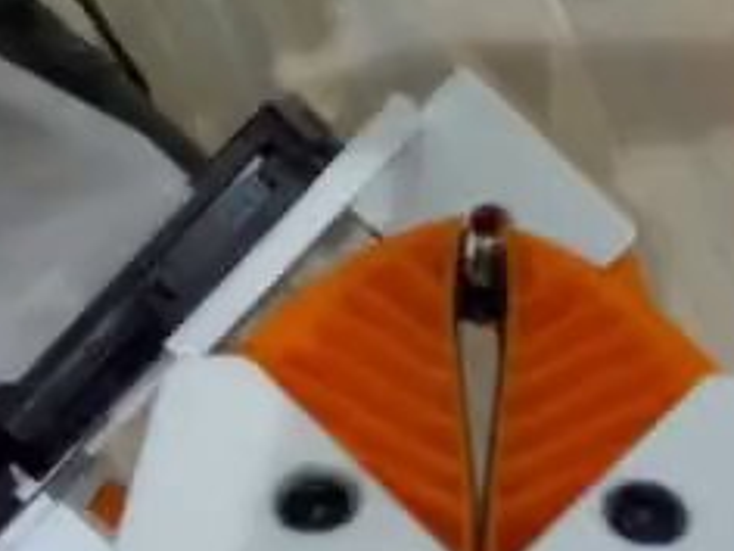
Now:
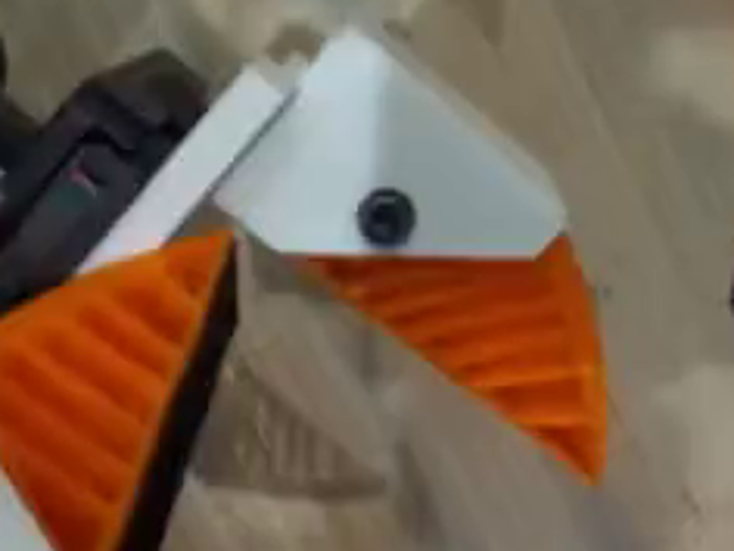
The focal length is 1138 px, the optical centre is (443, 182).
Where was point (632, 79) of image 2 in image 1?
[660, 146]
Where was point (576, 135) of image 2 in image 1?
[610, 194]
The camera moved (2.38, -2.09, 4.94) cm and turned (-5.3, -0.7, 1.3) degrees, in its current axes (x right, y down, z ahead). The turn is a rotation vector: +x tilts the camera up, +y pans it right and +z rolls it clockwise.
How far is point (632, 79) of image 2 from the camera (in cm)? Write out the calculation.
In image 1: (660, 146)
Lens distortion: small
Without the rotation = (660, 146) rotated by (5.3, 0.7, -1.3) degrees = (674, 35)
Disparity in y = 35 - 79 = -44 px
Pixels from centre = 35 - 182 = -147 px
Depth = (focal length · move down - pixels from centre · move ahead) / disparity = (1138 · (-2.09) - (-147) · 4.94) / (-44) = (-2378.42 - (-726.18)) / (-44) = -1652.24 / (-44) = 37.6 cm
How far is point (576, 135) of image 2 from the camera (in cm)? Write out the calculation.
In image 1: (610, 194)
Lens distortion: small
Without the rotation = (610, 194) rotated by (5.3, 0.7, -1.3) degrees = (624, 84)
Disparity in y = 84 - 135 = -51 px
Pixels from centre = 84 - 182 = -98 px
Depth = (focal length · move down - pixels from centre · move ahead) / disparity = (1138 · (-2.09) - (-98) · 4.94) / (-51) = (-2378.42 - (-484.12)) / (-51) = -1894.3 / (-51) = 37.1 cm
